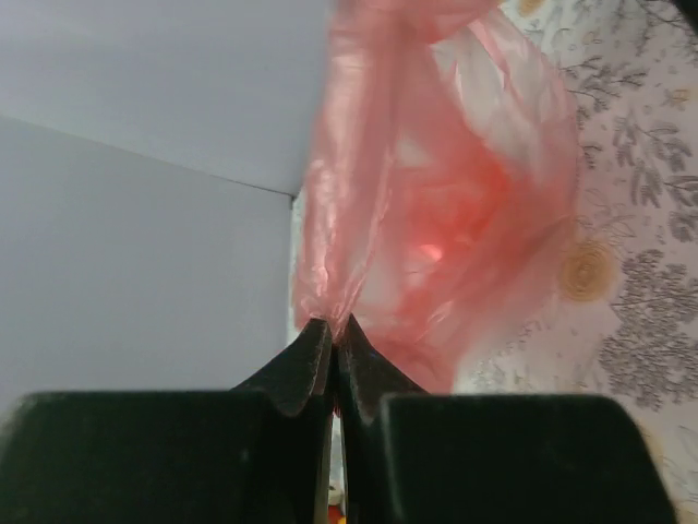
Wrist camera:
Relative to the spot at pixel column 646, row 154, the spot at pixel column 172, row 96 is further back by 53.2 centimeters.
The distance from the camera to the spot at pixel column 605, row 174 is 27.3 centimeters.
Judging by eye, the spot at pixel column 25, row 116 is 81.5 centimeters from the camera.
The distance between the lens and the spot at pixel column 630, row 334 is 23.9 centimeters.
Judging by eye, the spot at pixel column 237, row 75 is 74.9 centimeters from the camera.
